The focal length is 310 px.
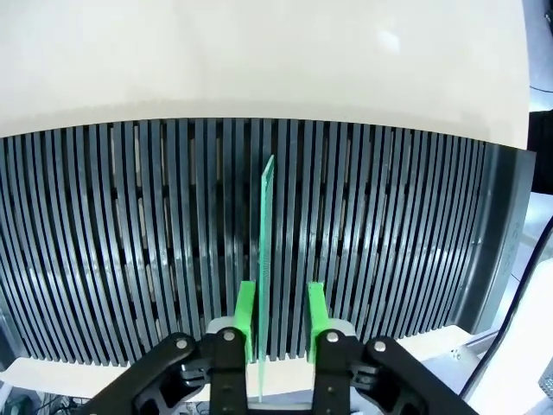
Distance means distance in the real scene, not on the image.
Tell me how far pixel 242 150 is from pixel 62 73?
133mm

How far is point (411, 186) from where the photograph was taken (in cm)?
20.4

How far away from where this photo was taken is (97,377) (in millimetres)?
220

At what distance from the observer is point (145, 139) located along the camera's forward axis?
15.9cm

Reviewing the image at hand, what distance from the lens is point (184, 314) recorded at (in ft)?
0.649

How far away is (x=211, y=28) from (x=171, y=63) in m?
0.033

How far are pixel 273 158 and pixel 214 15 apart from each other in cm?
10.0

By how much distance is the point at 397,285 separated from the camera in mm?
230

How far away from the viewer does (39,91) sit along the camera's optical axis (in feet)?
0.496

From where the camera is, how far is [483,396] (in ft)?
1.386

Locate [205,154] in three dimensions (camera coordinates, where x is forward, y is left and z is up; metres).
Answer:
(0.172, 0.040, 0.035)

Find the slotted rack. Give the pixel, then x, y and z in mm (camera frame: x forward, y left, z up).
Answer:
(104, 242), at (173, 107, -17)

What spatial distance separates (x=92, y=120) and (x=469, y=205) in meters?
0.289

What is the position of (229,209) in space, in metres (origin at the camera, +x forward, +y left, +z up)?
(0.183, 0.028, 0.004)

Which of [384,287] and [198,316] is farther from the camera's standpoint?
[384,287]

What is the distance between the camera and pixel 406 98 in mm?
206

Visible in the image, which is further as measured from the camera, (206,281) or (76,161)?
(206,281)

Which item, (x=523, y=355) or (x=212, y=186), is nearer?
(x=212, y=186)

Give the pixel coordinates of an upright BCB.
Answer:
[265, 216]
